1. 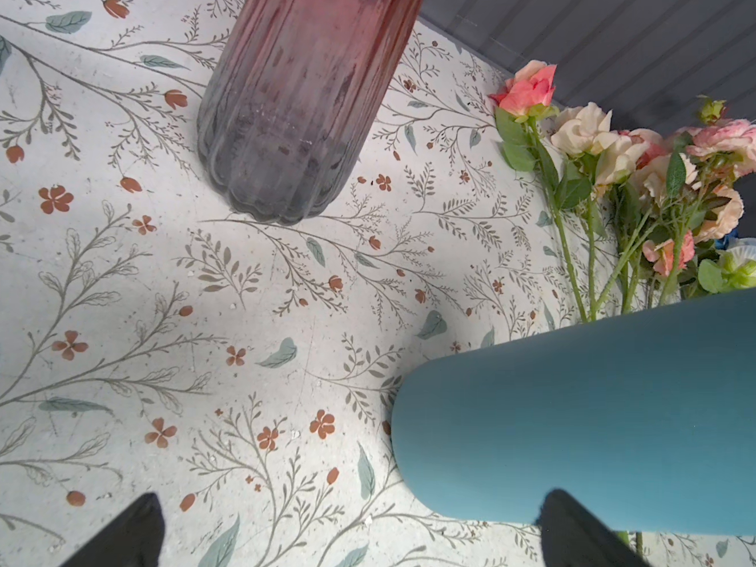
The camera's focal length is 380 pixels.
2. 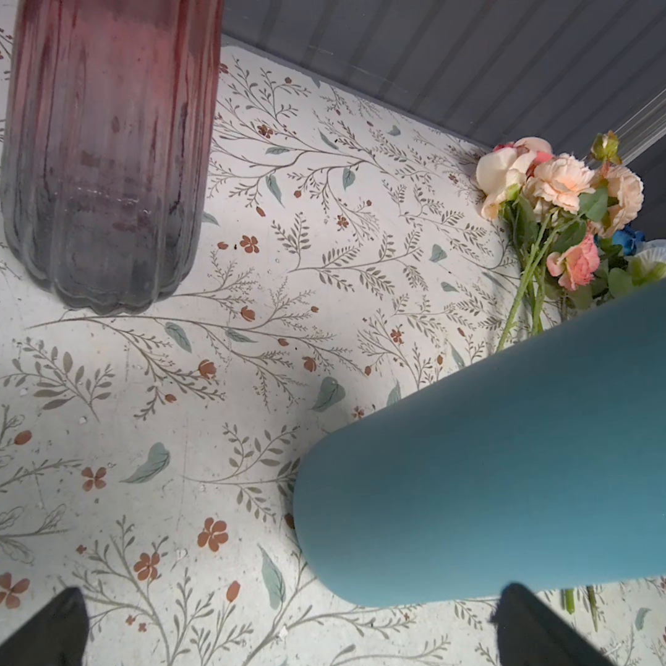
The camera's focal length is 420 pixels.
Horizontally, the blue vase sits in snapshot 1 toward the right.
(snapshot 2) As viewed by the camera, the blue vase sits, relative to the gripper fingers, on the right.
